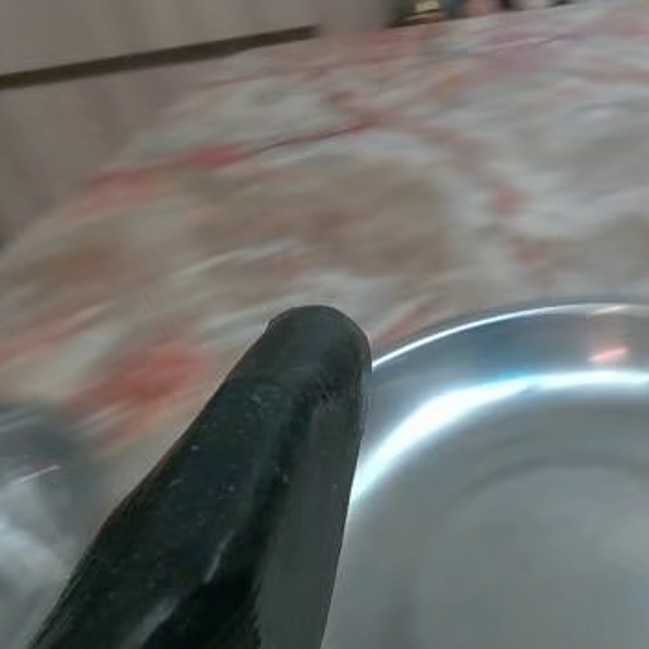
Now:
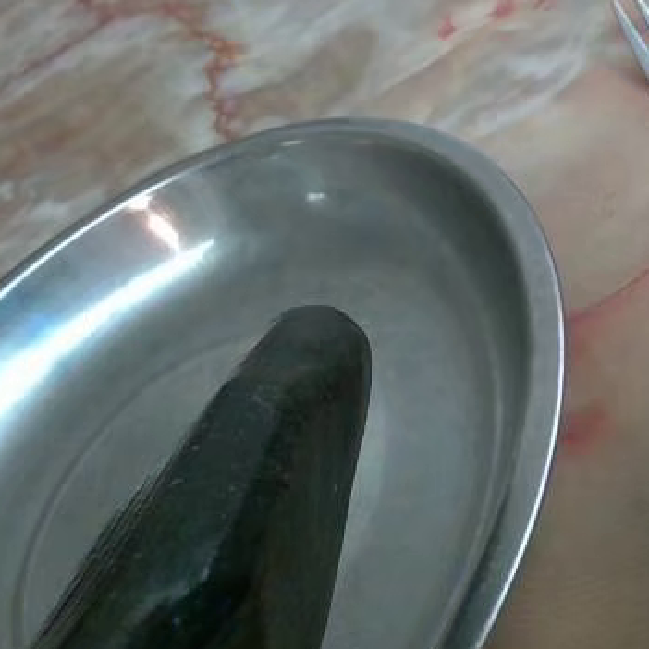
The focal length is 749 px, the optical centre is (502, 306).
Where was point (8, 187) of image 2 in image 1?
[292, 244]
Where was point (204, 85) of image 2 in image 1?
[491, 219]
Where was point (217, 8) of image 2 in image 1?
[490, 152]
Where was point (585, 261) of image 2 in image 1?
out of view
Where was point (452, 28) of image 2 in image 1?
out of view
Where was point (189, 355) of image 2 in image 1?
[546, 460]
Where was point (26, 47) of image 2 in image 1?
[279, 121]
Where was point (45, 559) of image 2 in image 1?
[425, 602]
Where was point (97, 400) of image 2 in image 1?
[455, 472]
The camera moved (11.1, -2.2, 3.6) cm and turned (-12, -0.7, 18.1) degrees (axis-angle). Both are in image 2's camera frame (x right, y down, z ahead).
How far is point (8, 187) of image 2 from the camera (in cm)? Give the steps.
In image 1: (292, 244)
Lens distortion: small
Without the rotation = (292, 244) rotated by (12, 0.7, -18.1) degrees = (261, 154)
Shift in x = 261 − 8 = 253 px
Pixels from centre = 261 − 502 = -241 px
Depth = (focal length × move right − pixels from centre × move ahead) / shift = (749 × 11.1 − (-241) × 3.6) / 253 = (8313.9 − (-867.6)) / 253 = 9181.5 / 253 = 36.3 cm
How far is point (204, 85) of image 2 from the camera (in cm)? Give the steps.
In image 1: (491, 219)
Lens distortion: small
Without the rotation = (491, 219) rotated by (12, 0.7, -18.1) degrees = (447, 63)
Shift in x = 447 − 204 = 243 px
Pixels from centre = 447 − 502 = -55 px
Depth = (focal length × move right − pixels from centre × move ahead) / shift = (749 × 11.1 − (-55) × 3.6) / 243 = (8313.9 − (-198)) / 243 = 8511.9 / 243 = 35.0 cm
